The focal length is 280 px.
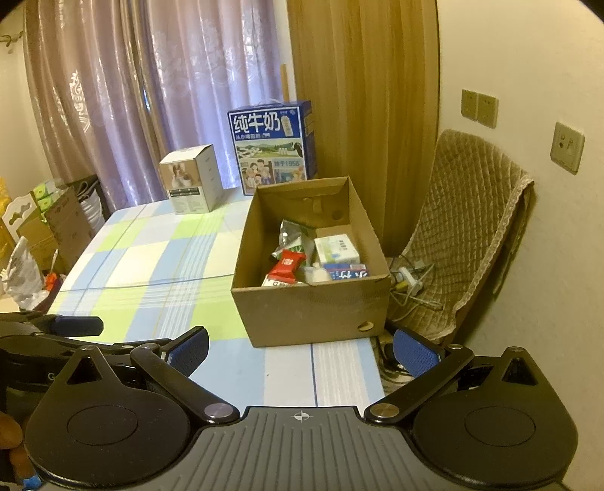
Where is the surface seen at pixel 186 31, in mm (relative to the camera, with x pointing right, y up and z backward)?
(-664, 1324, -1113)

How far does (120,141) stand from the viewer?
1427 millimetres

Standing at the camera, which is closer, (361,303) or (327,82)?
(361,303)

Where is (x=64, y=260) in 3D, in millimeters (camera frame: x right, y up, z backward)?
(-1242, 9, -1094)

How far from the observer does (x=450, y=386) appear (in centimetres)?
6.5

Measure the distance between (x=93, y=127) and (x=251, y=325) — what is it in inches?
74.18

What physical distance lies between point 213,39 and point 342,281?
1.630 m

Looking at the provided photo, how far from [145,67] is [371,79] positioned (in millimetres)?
1330

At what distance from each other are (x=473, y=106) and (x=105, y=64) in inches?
75.73

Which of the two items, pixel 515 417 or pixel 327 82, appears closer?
pixel 515 417

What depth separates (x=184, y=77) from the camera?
131.8cm

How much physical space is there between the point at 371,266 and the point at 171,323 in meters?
0.385

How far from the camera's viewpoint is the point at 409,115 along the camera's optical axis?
32.81 inches

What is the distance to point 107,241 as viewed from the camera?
30.06 inches

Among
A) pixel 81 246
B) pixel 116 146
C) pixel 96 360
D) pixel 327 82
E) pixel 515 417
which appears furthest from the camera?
pixel 116 146

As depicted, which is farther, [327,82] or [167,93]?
[167,93]

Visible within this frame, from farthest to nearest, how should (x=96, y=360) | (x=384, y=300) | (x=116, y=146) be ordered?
(x=116, y=146) > (x=384, y=300) > (x=96, y=360)

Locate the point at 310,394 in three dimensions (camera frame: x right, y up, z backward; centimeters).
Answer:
(1.2, -18.5, -36.6)

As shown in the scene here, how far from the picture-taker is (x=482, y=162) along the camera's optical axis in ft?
1.988

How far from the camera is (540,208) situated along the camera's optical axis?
1.578 feet

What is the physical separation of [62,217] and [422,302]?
1750 millimetres

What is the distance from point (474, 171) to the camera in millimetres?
650

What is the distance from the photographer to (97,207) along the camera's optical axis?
148.9 centimetres
